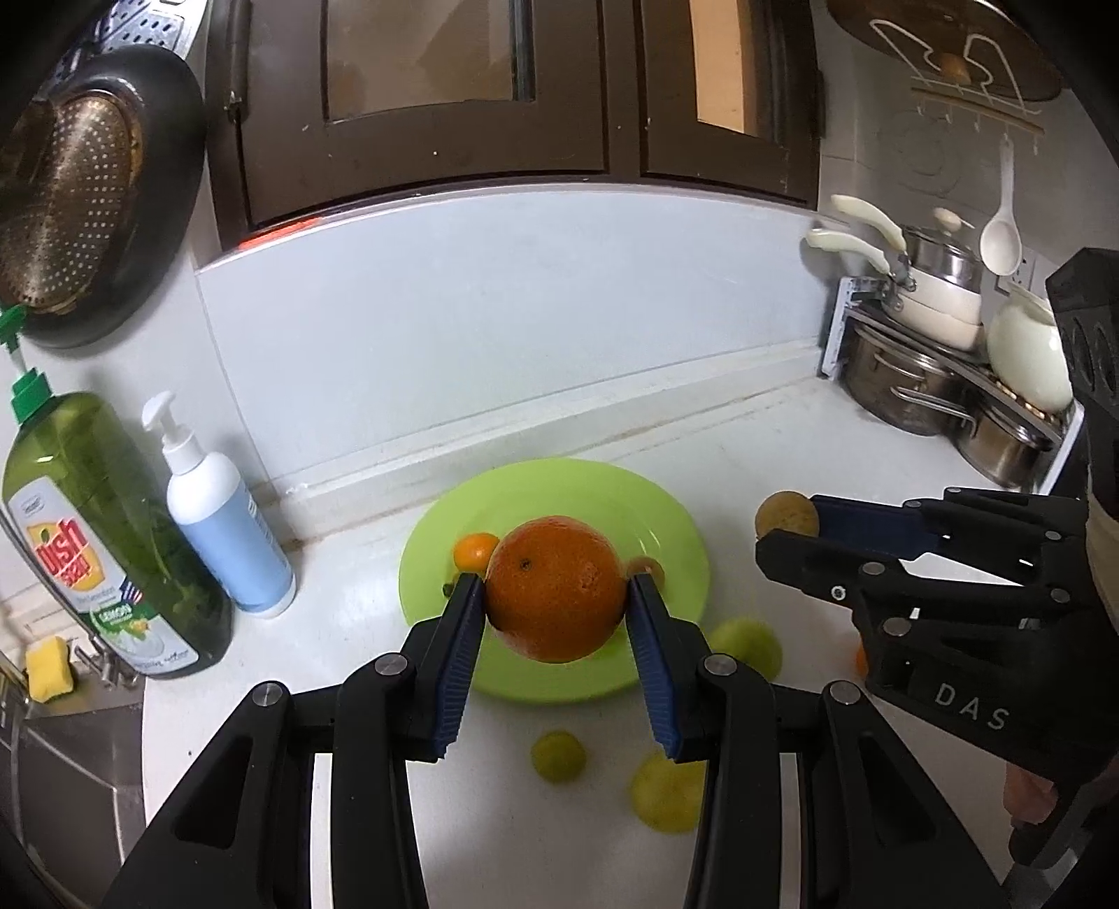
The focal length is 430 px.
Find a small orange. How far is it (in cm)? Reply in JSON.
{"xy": [475, 547], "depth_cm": 28.7}
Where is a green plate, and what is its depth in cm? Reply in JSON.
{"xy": [619, 503], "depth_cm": 34.4}
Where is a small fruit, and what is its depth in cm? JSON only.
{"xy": [557, 752], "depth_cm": 18.3}
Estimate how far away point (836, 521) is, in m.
0.136
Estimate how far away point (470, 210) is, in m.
0.266
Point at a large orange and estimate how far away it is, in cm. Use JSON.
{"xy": [553, 579], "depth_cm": 10.5}
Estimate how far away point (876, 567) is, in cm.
9.4
